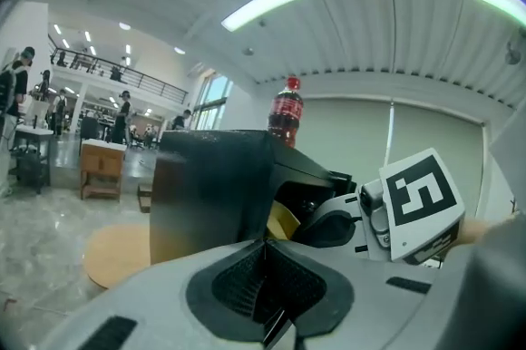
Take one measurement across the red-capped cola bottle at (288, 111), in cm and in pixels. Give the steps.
Real span: about 5.5 cm
Opposite edges: (271, 107), (301, 114)
Apparent span = sqrt((301 - 271)^2 + (114 - 107)^2) = 31 px
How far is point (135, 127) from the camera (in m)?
5.245
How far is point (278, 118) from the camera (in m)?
0.227
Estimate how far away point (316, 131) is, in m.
2.308
